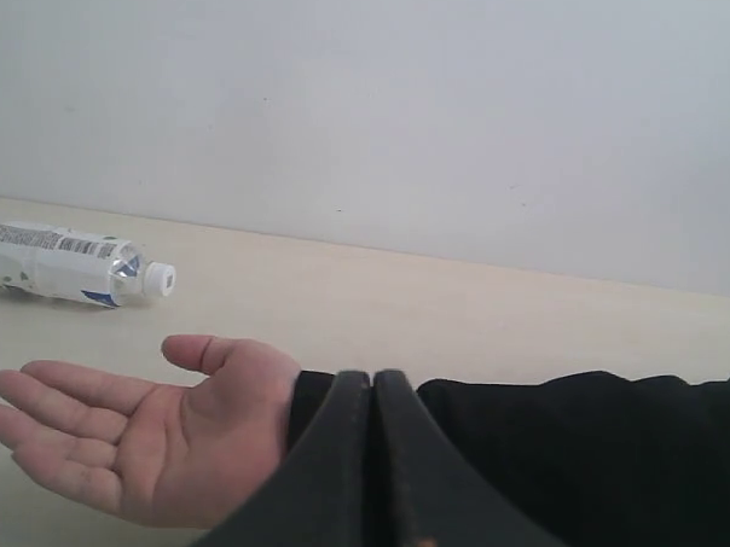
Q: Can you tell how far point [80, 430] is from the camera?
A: 26.4 cm
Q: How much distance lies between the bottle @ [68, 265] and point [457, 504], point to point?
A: 52.3 cm
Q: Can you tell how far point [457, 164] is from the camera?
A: 66.1 cm
